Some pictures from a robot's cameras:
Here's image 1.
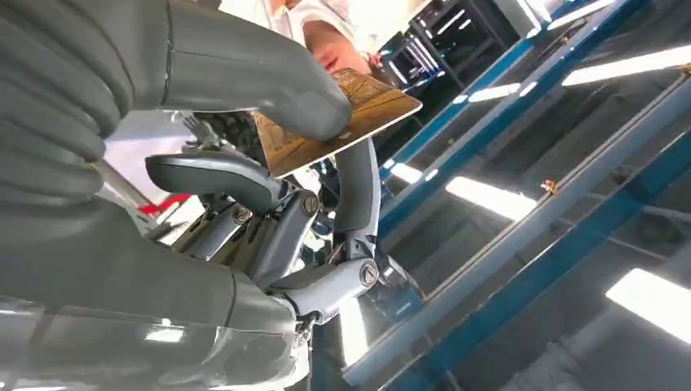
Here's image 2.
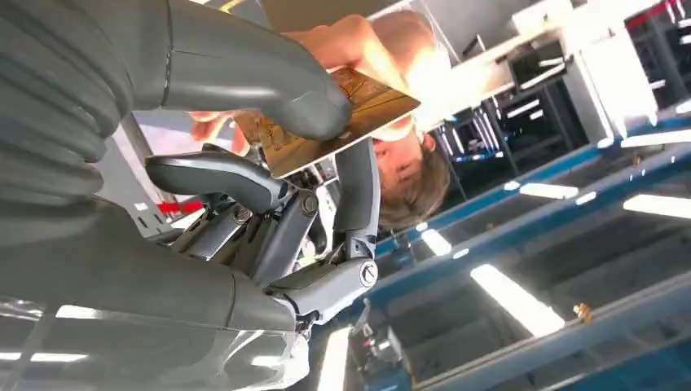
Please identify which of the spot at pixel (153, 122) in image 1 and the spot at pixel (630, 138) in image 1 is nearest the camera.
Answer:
the spot at pixel (630, 138) in image 1
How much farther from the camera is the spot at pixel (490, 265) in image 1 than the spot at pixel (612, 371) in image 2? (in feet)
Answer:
1.8 feet
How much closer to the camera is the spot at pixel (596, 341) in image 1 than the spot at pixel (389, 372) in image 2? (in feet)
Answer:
1.0 feet
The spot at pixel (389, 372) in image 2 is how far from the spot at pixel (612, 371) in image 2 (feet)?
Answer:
about 3.8 feet
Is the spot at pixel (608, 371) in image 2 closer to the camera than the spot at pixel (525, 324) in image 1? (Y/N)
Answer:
Y
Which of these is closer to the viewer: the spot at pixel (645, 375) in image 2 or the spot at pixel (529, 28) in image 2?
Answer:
the spot at pixel (645, 375) in image 2
